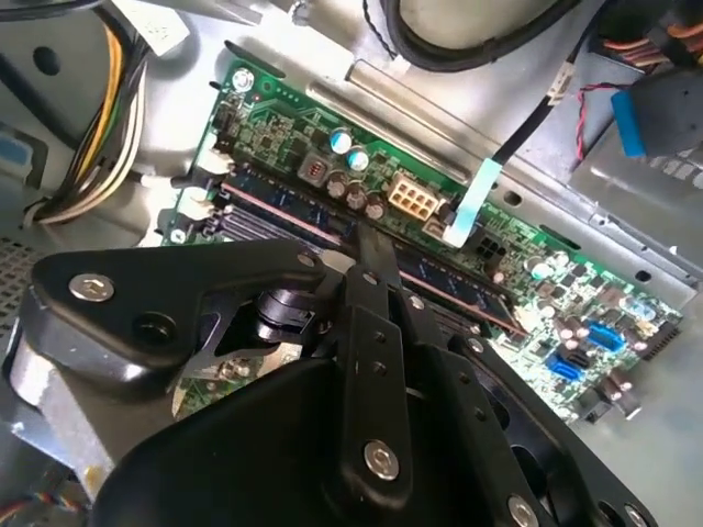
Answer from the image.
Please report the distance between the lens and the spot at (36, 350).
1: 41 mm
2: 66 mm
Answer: 2
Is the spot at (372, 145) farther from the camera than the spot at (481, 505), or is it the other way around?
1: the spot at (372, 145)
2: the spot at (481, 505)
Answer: 1
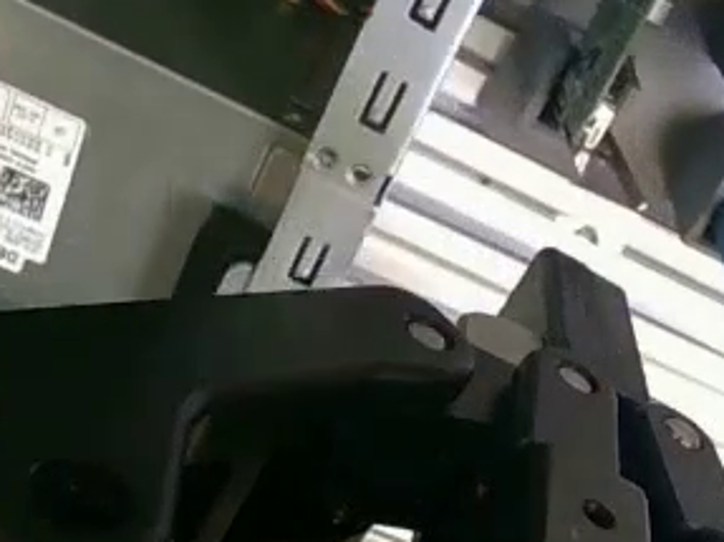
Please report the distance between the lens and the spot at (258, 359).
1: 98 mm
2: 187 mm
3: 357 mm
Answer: 1
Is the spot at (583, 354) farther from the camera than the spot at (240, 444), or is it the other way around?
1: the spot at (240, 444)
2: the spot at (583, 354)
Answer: 2
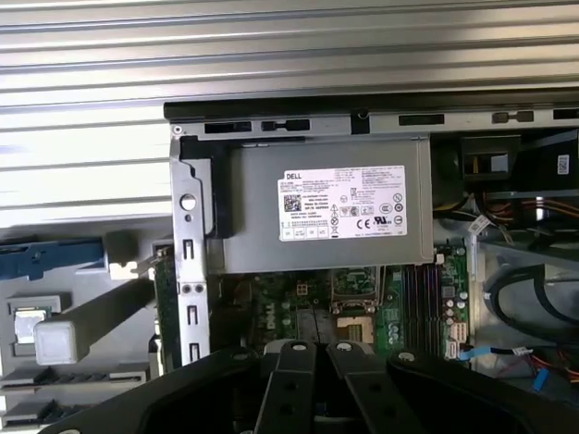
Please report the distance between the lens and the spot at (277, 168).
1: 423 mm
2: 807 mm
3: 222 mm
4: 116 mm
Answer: 3
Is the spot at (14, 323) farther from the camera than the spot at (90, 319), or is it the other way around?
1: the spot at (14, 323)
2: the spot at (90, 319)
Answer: 1
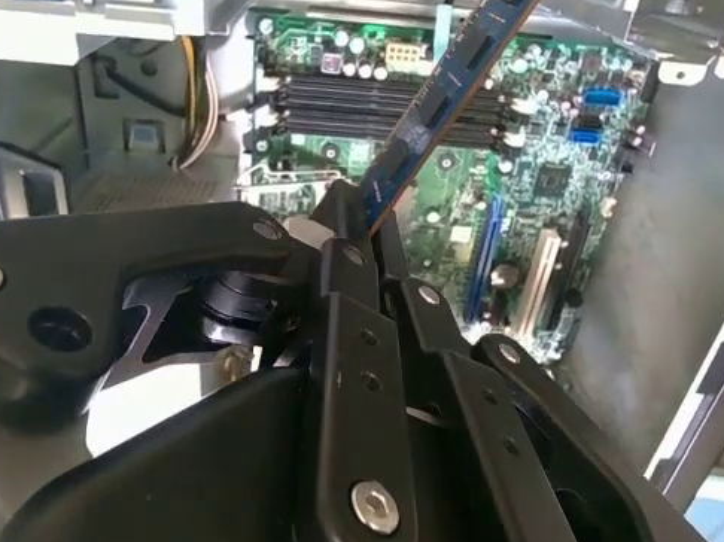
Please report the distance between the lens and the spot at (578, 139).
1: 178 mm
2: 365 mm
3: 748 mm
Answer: 2
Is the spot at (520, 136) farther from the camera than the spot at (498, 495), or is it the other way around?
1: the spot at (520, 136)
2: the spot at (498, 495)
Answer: 1
